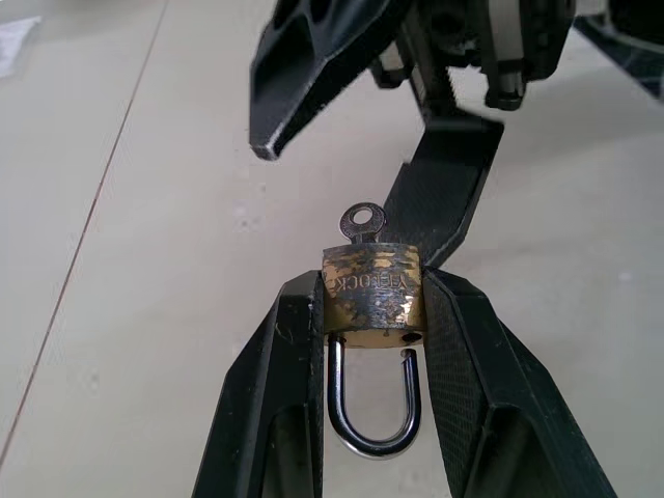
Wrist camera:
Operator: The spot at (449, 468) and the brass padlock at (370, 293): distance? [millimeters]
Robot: 38 millimeters.
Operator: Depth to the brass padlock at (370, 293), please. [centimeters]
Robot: 9.3 centimeters.
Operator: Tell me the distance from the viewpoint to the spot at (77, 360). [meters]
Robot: 0.217 meters.
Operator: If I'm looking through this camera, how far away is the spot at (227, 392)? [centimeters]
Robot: 6.3 centimeters.
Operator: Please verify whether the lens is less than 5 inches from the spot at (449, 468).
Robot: Yes.
